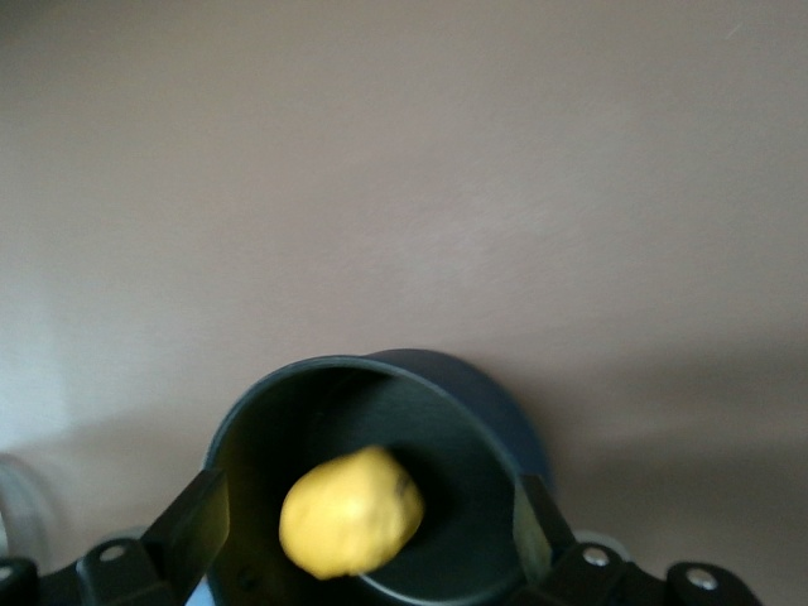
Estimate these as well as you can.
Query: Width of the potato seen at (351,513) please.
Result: Around 0.08 m across.
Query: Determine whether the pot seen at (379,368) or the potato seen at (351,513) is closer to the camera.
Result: The pot, by the look of it.
